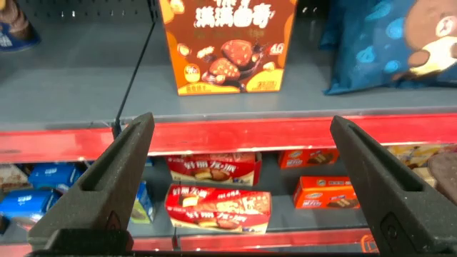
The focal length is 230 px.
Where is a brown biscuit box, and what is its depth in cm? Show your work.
Pixel: (229, 34)
Opposite edges: (168, 47), (288, 47)
Size in pixels = 288 − 168 = 120 px
Physical size ≈ 13.4 cm
Depth = focal length × physical size / size in pixels = 230 × 13.4 / 120 = 25.7 cm
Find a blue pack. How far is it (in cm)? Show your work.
Pixel: (26, 204)
Opposite edges: (29, 190), (29, 224)
Size in pixels = 224 − 190 = 34 px
Physical size ≈ 7.8 cm
Depth = focal length × physical size / size in pixels = 230 × 7.8 / 34 = 52.8 cm
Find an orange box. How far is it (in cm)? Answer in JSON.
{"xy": [323, 192], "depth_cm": 58.2}
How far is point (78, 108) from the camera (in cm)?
30.2
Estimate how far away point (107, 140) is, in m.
0.29
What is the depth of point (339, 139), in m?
0.11
